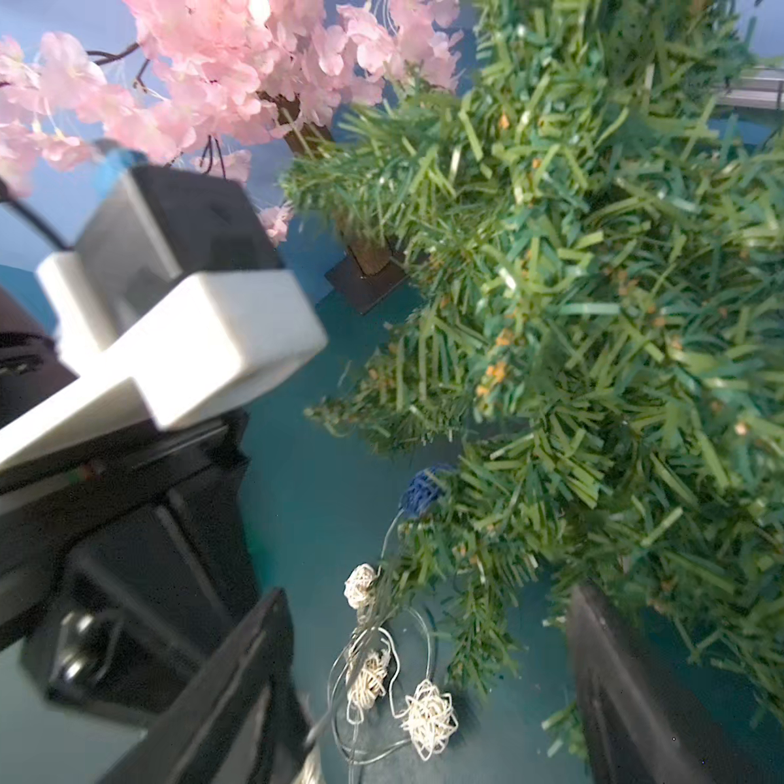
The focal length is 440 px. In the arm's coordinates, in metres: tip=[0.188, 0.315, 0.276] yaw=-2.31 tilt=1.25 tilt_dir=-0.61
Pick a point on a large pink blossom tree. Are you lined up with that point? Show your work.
Large pink blossom tree: at (251, 69)
Spot straight below the gripper: (574, 753)
Error right in the picture ≈ -0.145 m
Error up in the picture ≈ 0.422 m
Picture right, in the arm's axes = (cos(yaw), sin(yaw)) = (cos(-2.31), sin(-2.31)) = (-0.674, -0.739)
Picture up, in the arm's axes = (-sin(yaw), cos(yaw)) = (0.739, -0.674)
Move = error right × picture right + error up × picture up = -0.145 × (-0.674, -0.739) + 0.422 × (0.739, -0.674) = (0.410, -0.177) m
New position = tip + move = (0.188, 0.315) + (0.410, -0.177) = (0.598, 0.138) m
Length of the move = √(0.410² + (-0.177)²) = 0.447 m
Lined up (within 0.02 m)? 0.447 ≥ 0.02, so no
